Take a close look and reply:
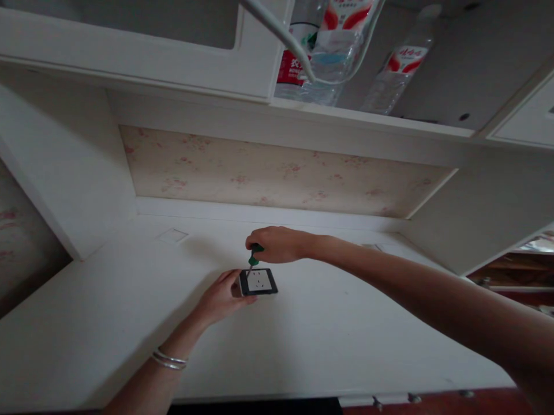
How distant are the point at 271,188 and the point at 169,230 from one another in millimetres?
429

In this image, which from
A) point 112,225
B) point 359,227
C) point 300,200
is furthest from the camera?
point 359,227

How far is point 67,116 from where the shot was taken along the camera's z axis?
1.084ft

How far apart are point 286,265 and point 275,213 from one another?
0.308 metres

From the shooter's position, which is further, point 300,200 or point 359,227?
point 359,227

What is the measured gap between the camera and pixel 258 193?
703 millimetres

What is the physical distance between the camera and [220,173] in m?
0.622

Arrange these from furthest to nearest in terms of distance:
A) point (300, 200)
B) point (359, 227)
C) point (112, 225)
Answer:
point (359, 227)
point (300, 200)
point (112, 225)

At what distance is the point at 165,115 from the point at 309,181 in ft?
1.775

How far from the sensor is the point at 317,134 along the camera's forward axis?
58.6 centimetres

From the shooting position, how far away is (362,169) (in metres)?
0.713

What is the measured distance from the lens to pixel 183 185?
63.3 cm

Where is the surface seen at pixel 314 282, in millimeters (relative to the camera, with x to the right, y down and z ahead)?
(98, 266, 498)

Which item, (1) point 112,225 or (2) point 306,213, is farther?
(2) point 306,213

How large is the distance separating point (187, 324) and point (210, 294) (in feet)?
0.238

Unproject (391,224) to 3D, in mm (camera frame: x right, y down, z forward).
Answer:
(525, 102, 907)

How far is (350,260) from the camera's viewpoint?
233 millimetres

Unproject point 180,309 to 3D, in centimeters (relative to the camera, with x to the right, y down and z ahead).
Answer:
(-19.7, 27.5, 34.5)

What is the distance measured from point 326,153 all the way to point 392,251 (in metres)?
0.611

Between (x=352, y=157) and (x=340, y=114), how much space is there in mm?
398

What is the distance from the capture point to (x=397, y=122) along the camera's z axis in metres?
0.337

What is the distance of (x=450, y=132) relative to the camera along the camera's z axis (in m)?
0.356
